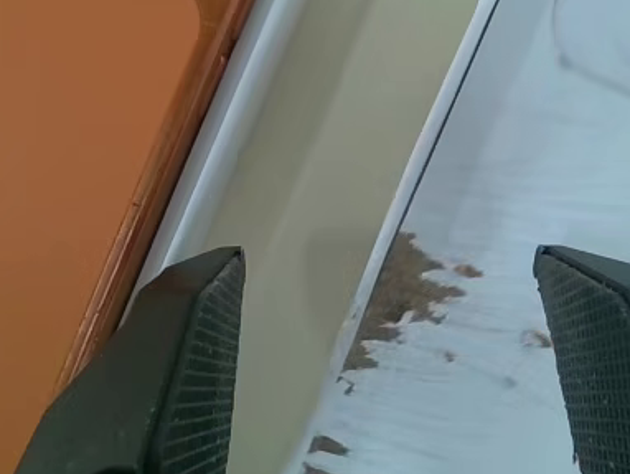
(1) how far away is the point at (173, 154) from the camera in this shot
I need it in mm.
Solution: approximately 103 millimeters
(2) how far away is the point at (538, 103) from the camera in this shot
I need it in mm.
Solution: approximately 122 millimeters
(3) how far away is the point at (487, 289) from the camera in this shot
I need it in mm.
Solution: approximately 123 millimeters
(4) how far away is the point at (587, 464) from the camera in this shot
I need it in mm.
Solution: approximately 84 millimeters
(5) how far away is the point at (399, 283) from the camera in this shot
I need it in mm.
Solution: approximately 123 millimeters
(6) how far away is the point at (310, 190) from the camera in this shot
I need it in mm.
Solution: approximately 123 millimeters
